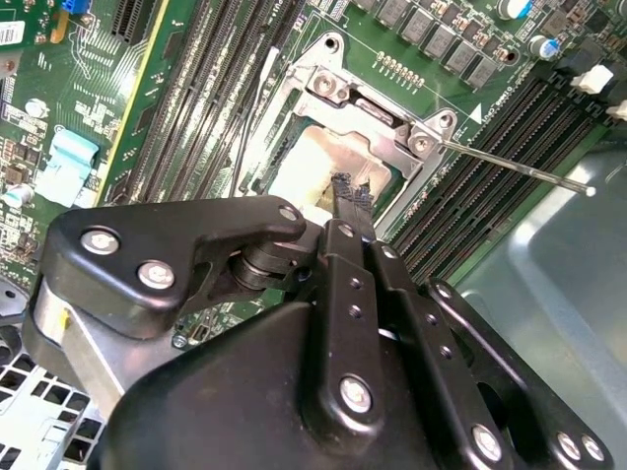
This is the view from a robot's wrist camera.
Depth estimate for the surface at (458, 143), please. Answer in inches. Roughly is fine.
approx. 7 inches

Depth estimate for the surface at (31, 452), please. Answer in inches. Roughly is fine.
approx. 8 inches

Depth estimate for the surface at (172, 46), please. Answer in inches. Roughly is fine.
approx. 5 inches

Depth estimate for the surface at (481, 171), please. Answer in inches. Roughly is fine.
approx. 7 inches

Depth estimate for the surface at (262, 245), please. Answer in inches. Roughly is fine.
approx. 4 inches

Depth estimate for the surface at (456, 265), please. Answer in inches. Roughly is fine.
approx. 8 inches

